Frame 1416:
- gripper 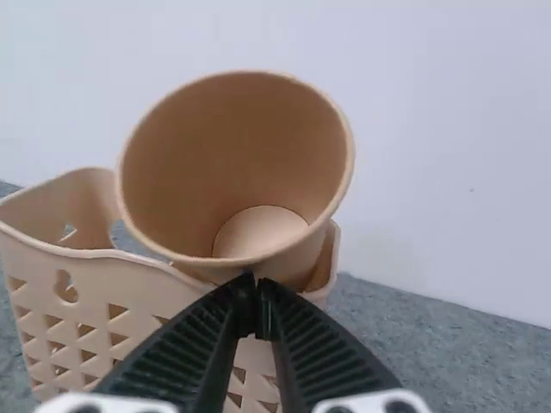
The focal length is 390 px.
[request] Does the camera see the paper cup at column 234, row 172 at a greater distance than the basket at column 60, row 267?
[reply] yes
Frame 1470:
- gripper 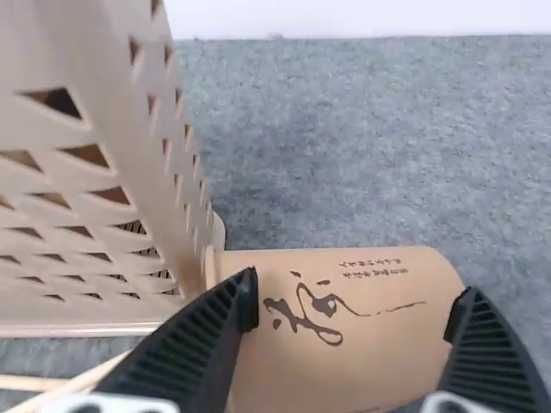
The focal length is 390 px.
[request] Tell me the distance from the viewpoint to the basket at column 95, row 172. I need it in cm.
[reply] The camera sees the basket at column 95, row 172 at a depth of 9.6 centimeters.
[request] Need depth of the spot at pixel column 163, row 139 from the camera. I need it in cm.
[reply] The scene depth at the spot at pixel column 163, row 139 is 11.9 centimeters.
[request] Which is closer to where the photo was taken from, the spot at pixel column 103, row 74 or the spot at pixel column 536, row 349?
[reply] The spot at pixel column 103, row 74 and the spot at pixel column 536, row 349 differ in depth, and the closer of them is the spot at pixel column 103, row 74.
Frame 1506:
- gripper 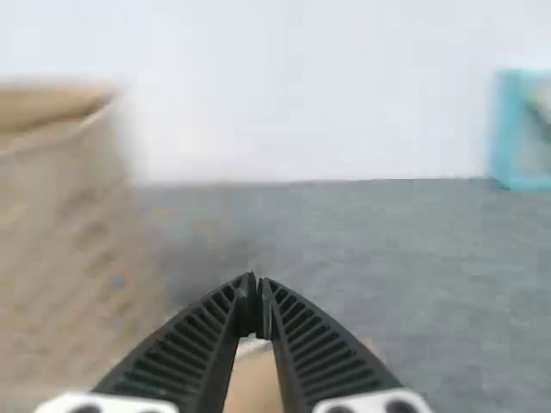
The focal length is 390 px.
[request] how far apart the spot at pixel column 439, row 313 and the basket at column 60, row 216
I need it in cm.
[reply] From the spot at pixel column 439, row 313 to the basket at column 60, row 216 it is 23.3 centimeters.
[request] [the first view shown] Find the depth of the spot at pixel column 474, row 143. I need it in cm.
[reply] The distance between the camera and the spot at pixel column 474, row 143 comes out to 38.1 centimeters.
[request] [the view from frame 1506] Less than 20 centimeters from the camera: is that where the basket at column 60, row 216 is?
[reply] yes
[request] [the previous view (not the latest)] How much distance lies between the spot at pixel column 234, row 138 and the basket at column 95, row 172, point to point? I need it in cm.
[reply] distance from the spot at pixel column 234, row 138 to the basket at column 95, row 172 is roughly 16.0 centimeters
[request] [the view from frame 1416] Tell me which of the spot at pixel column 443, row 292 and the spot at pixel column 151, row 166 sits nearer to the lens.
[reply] Weighing the spot at pixel column 443, row 292 against the spot at pixel column 151, row 166 for camera distance, the nearer is the spot at pixel column 151, row 166.
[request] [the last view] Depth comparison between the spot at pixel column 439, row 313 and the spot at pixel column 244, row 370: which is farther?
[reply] Comparing how far the spot at pixel column 439, row 313 and the spot at pixel column 244, row 370 are from the camera, the farther is the spot at pixel column 439, row 313.
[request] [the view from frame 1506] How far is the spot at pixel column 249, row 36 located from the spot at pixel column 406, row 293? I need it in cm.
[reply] The distance of the spot at pixel column 249, row 36 from the spot at pixel column 406, row 293 is about 28.0 centimeters.
